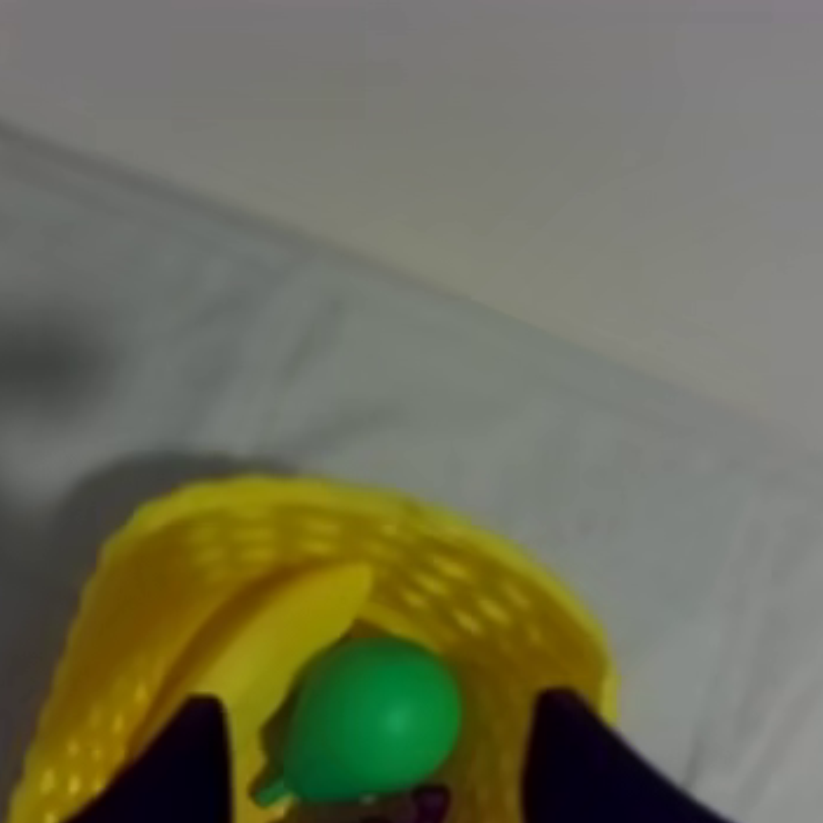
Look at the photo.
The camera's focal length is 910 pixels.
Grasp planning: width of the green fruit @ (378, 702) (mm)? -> about 70 millimetres
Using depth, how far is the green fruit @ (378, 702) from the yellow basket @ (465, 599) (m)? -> about 0.053 metres
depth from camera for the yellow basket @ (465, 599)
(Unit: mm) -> about 355 millimetres
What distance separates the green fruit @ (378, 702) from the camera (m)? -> about 0.345 metres
